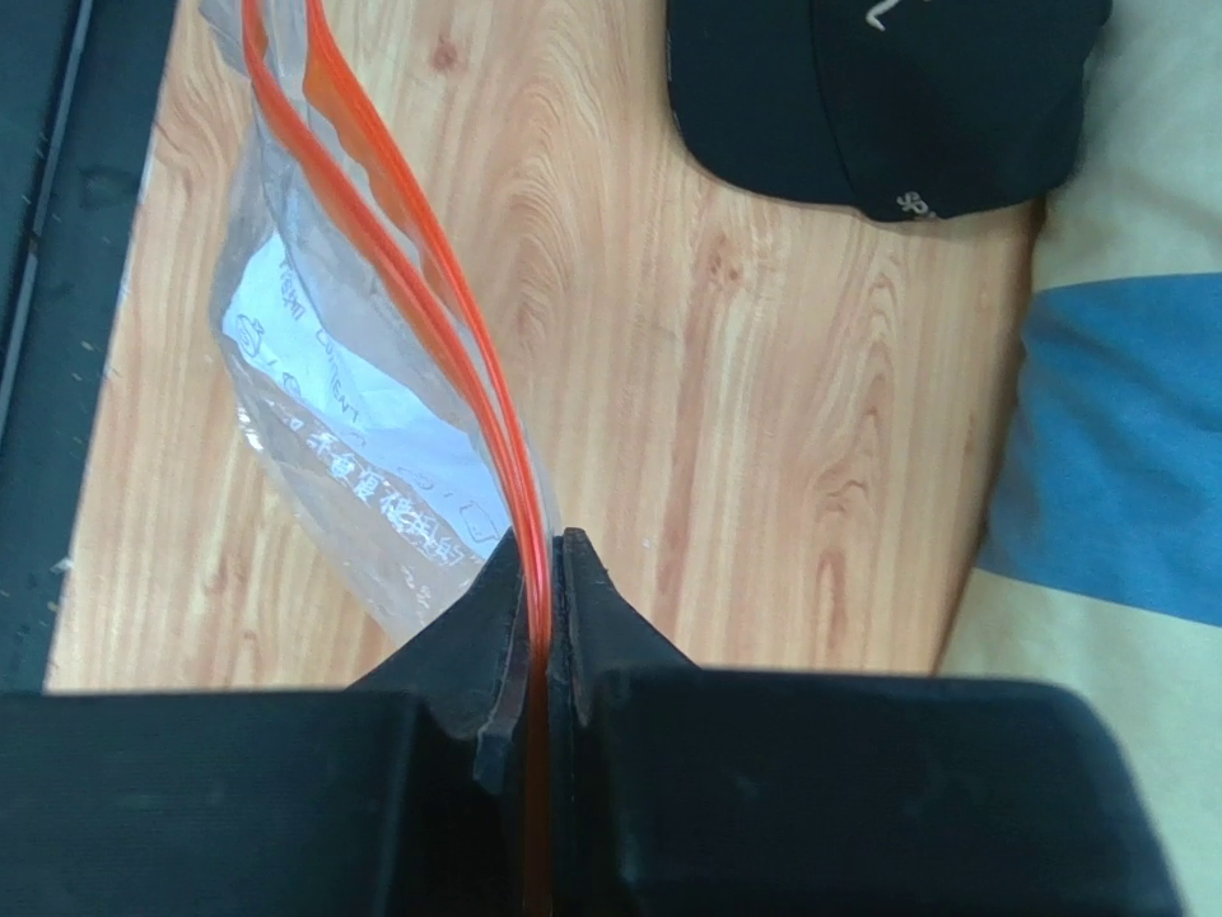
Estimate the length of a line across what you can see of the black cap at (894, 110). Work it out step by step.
True span ≈ 20.7 cm
Edge pixels: (674, 110), (1082, 110)
Span in the image = 1082 − 674 = 408 px
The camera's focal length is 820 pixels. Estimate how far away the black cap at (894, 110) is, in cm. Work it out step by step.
Depth = focal length × true span / span in the image = 820 × 20.7 / 408 = 41.6 cm
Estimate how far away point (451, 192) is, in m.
0.382
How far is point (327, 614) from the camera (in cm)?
35.8
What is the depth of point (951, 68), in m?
0.381
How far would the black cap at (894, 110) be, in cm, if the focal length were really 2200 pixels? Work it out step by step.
Depth = focal length × true span / span in the image = 2200 × 20.7 / 408 = 111.6 cm
